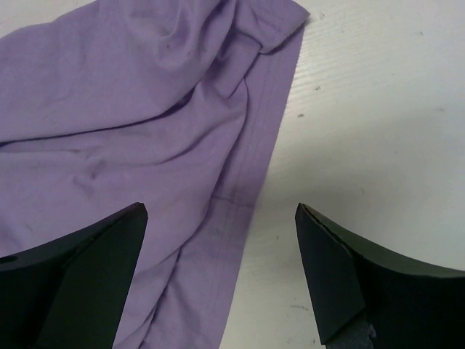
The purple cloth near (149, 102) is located 12 centimetres from the end effector's fingertips.
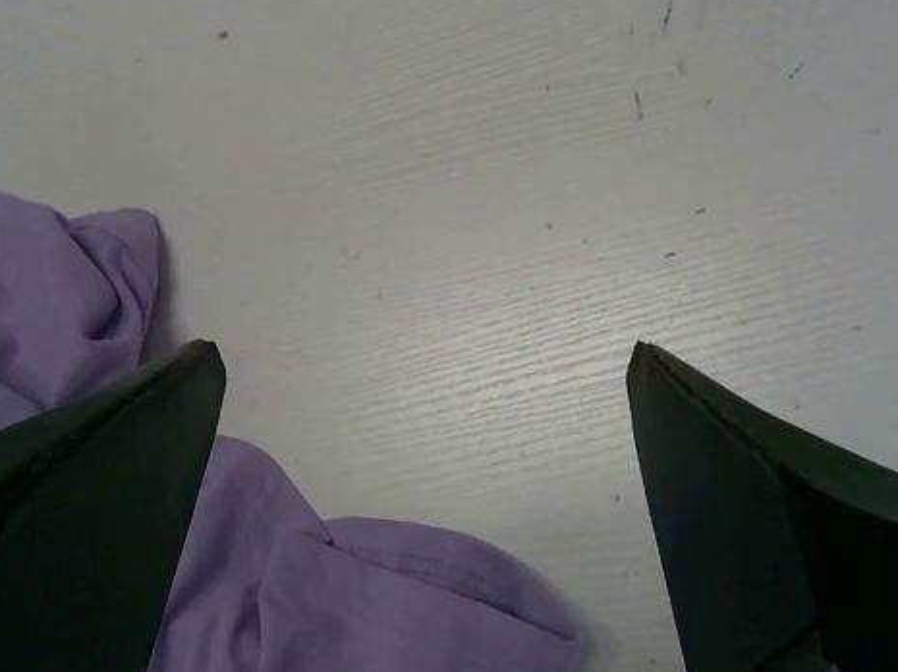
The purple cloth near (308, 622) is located 19 centimetres from the end effector's fingertips.
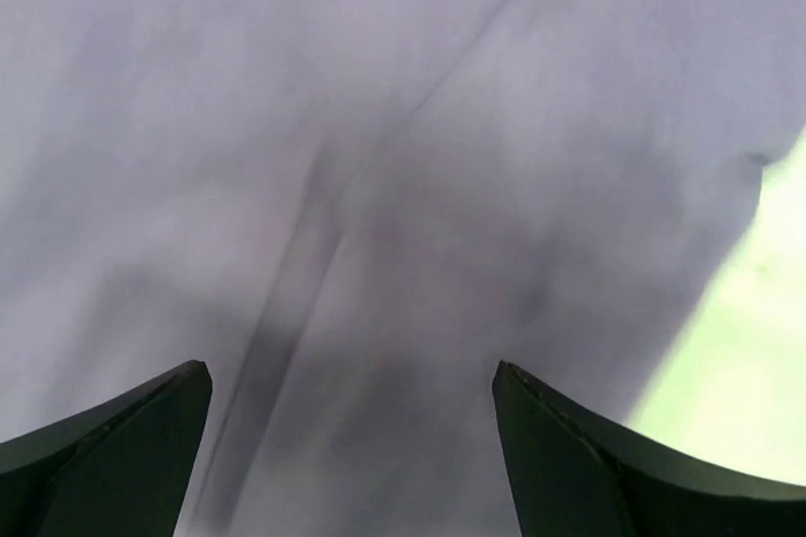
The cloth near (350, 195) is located 5 centimetres from the end effector's fingertips.
